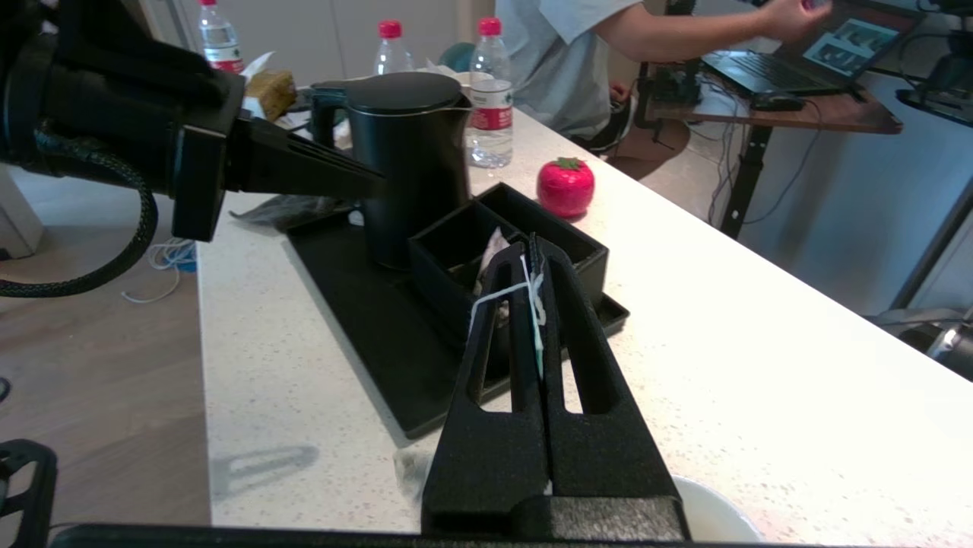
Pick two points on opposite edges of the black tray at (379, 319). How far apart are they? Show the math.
Physical size: about 8.8 cm
Edge pixels: (348, 338), (421, 294)
Apparent size = sqrt((421 - 348)^2 + (338 - 294)^2) = 85 px
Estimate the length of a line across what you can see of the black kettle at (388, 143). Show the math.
Physical size: about 20.7 cm
Edge pixels: (387, 266), (390, 74)
Apparent size = sqrt((390 - 387)^2 + (266 - 74)^2) = 192 px
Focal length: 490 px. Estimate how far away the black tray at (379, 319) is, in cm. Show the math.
Distance = focal length * physical size / apparent size = 490 * 8.8 / 85 = 50.7 cm
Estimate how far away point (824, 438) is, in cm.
37.6
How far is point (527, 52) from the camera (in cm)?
116.4
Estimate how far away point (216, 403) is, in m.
0.423
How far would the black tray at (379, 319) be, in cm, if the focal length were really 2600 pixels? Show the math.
Distance = focal length * physical size / apparent size = 2600 * 8.8 / 85 = 269.2 cm
